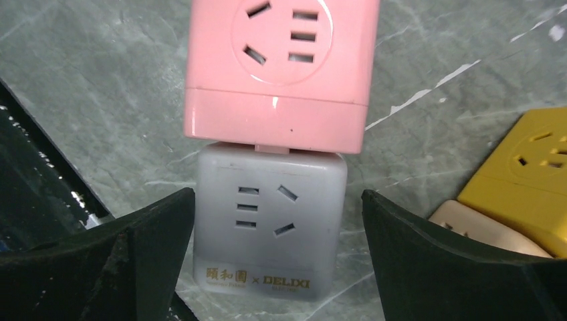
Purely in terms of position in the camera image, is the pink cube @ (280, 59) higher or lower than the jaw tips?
higher
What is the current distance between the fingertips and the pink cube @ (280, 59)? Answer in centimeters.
8
